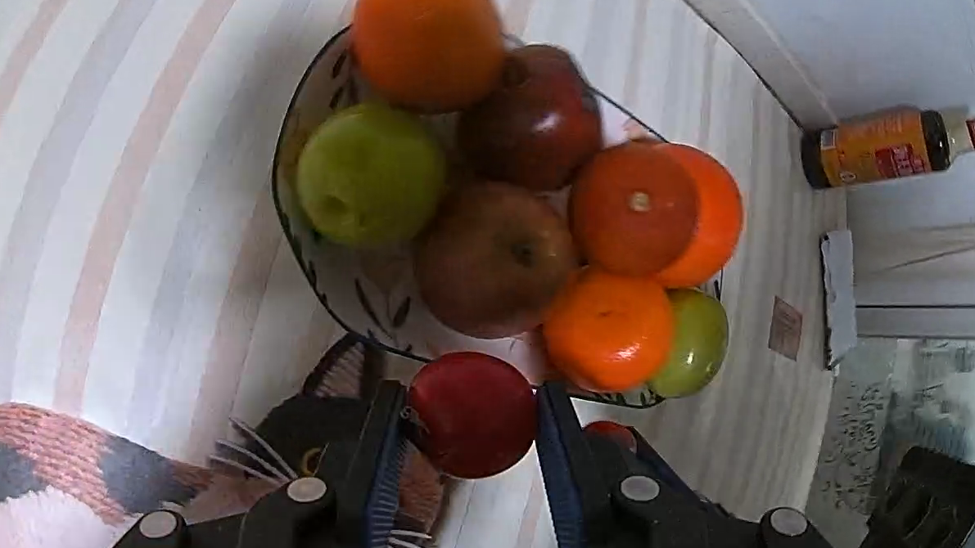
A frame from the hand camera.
Is it true that the dark red apple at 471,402 is closer to the camera than the green fruit at 371,170?
Answer:
Yes.
Is it correct to say that the dark red apple sits nearer to the camera than the green fruit at 371,170?
Answer:
Yes.
